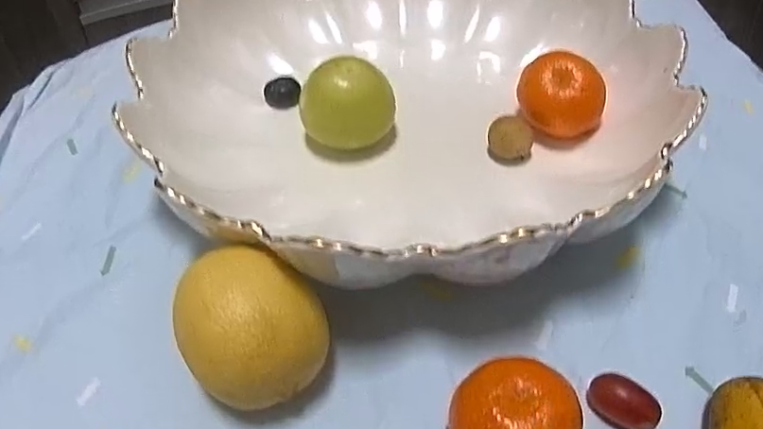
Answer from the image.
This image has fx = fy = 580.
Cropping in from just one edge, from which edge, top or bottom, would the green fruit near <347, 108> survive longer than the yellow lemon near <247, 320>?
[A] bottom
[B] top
A
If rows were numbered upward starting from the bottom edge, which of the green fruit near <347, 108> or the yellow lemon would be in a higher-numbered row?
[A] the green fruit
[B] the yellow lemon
A
